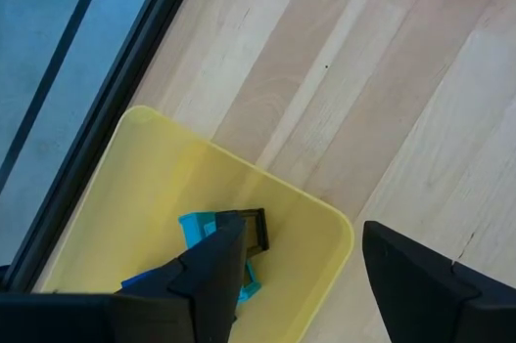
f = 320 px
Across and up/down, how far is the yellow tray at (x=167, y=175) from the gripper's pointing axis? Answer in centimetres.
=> Move the gripper 10.9 cm left and 4.2 cm down.
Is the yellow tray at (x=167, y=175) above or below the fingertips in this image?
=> In the image, the yellow tray at (x=167, y=175) is above the fingertips.
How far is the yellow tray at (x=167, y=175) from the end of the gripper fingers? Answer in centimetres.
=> I estimate 21.5 cm.
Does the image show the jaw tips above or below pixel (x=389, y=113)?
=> In the image, the jaw tips are below pixel (x=389, y=113).
